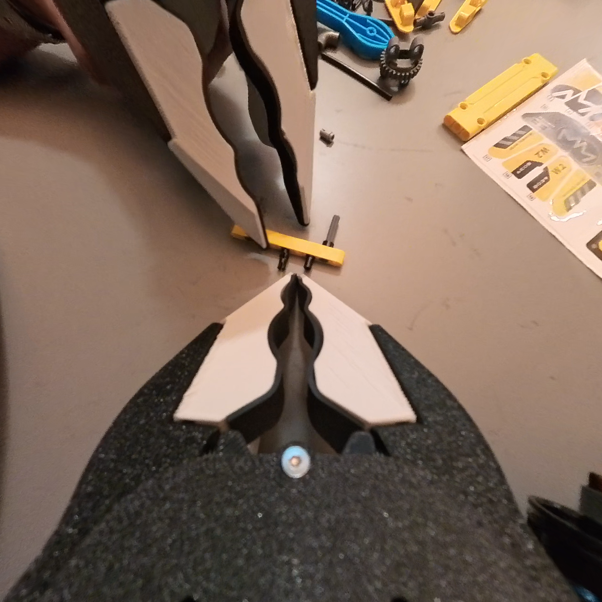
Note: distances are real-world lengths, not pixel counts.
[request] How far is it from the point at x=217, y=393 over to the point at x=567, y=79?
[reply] About 314 mm
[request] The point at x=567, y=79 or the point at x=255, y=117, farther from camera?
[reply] The point at x=567, y=79
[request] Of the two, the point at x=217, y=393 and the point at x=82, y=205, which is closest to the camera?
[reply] The point at x=217, y=393
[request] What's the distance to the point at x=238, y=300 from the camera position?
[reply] About 154 mm
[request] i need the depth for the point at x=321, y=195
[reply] About 169 mm
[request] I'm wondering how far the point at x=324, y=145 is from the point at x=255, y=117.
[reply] About 50 mm
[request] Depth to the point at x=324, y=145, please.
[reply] About 178 mm
